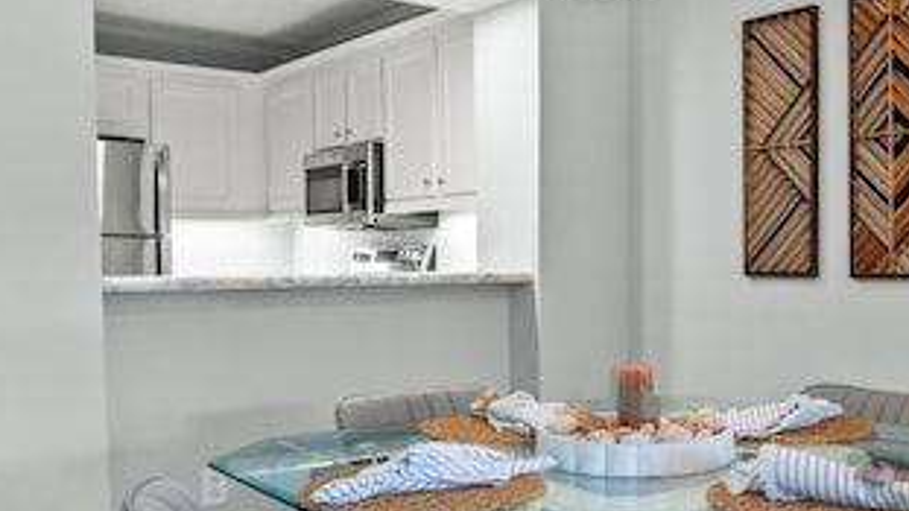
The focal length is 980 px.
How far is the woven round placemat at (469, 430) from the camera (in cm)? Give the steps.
Endpoints: (418, 424), (532, 437)
Actual size: about 23.8 cm
Size in pixels = sqrt((532 - 418)^2 + (437 - 424)^2) = 115 px
Distance from the camera = focal length * actual size / size in pixels = 980 * 23.8 / 115 = 202.8 cm
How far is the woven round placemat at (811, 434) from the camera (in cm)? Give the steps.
Endpoints: (747, 441), (871, 438)
Actual size: about 25.4 cm
Size in pixels = sqrt((871 - 747)^2 + (441 - 438)^2) = 124 px
Distance from the camera = focal length * actual size / size in pixels = 980 * 25.4 / 124 = 200.7 cm
